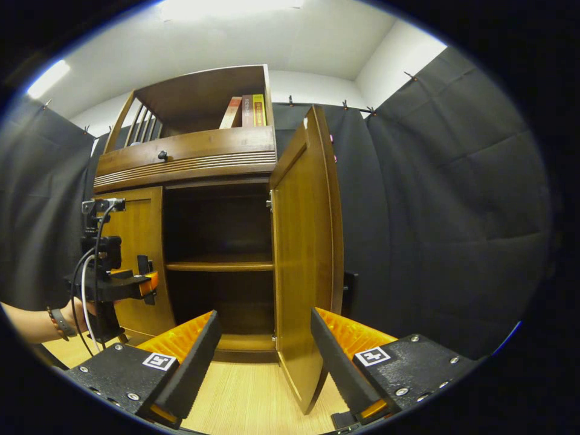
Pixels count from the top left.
Q: Depth reading at the surface at <281, 147>? A rough figure will do.
A: Approx. 100 centimetres.
Q: Report the depth value at the shoe cabinet located at <190, 157>. A rough figure will do.
A: Approx. 43 centimetres.
Q: Check if the surface at <162, 301> is closer to camera than the surface at <290, 233>.
A: No.
Q: What distance is the surface at <229, 206> from the camera at? A rough figure will do.
A: Approx. 79 centimetres.
Q: depth of the surface at <200, 114>
A rough figure will do.
A: Approx. 81 centimetres.
Q: How far from the camera would you say the surface at <137, 193> is? A rough figure will do.
A: Approx. 40 centimetres.
Q: Find the distance between the surface at <263, 300> and the camera. A rough figure will do.
A: Approx. 78 centimetres.
